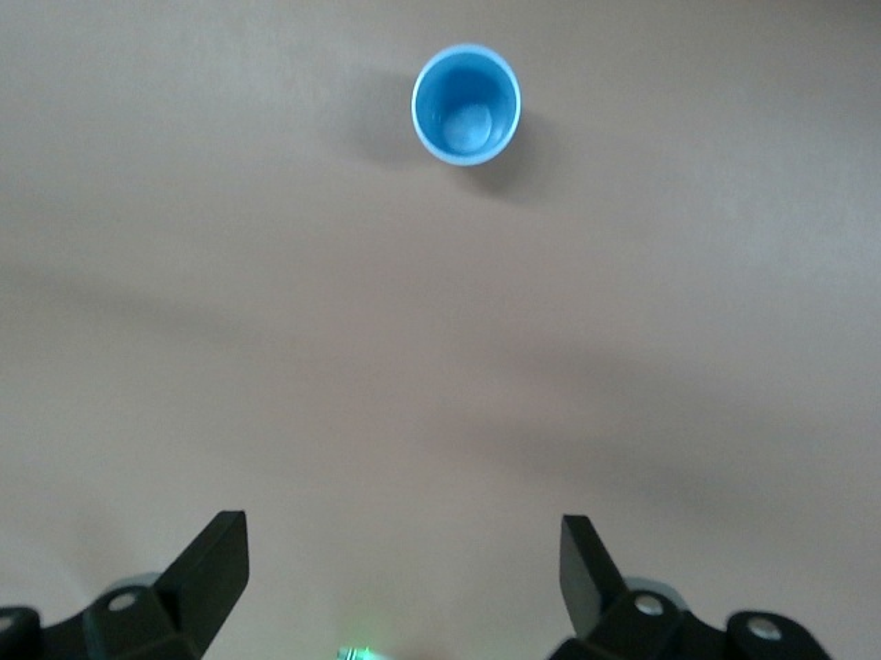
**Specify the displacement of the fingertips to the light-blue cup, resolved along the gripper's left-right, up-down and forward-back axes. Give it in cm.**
right by 3.2 centimeters, then up by 22.6 centimeters, then forward by 30.1 centimeters

